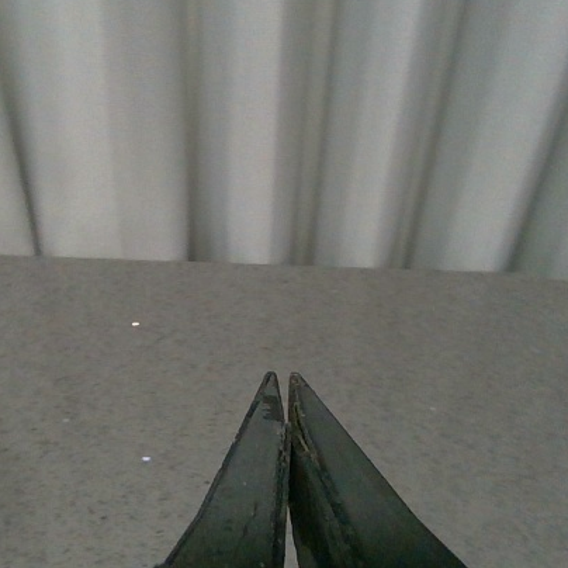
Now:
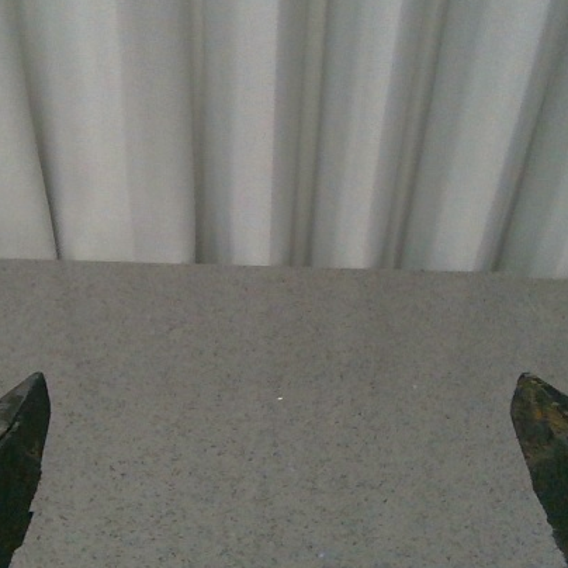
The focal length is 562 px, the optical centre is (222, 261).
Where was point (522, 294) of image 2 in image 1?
[546, 298]
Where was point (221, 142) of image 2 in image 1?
[217, 128]
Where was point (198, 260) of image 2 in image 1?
[191, 257]
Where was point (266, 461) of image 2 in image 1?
hidden
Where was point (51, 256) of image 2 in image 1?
[29, 252]
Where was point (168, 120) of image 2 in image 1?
[157, 103]
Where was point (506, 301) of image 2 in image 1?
[529, 307]
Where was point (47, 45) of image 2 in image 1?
[18, 16]
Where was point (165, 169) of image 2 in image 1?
[154, 158]
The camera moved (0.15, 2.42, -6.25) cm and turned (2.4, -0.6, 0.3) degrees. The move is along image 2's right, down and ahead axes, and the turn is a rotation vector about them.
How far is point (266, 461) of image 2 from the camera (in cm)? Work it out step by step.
Same point in image 1: hidden, so can't triangulate
Depth by eye ≈ 43.8 cm
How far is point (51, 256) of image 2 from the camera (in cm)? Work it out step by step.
Same point in image 1: (29, 252)
Lens distortion: small
With the camera's turn undone = (29, 252) rotated by (-2.4, 0.6, -0.3) degrees = (36, 277)
Disparity in y = 277 − 256 = 21 px
Pixels from centre = 277 − 261 = 16 px
Depth = (focal length × move down − pixels from centre × move ahead) ÷ disparity = (562 × 2.42 − 16 × (-6.25)) ÷ 21 = (1360.04 − (-100)) ÷ 21 = 1460.04 ÷ 21 = 69.5 cm
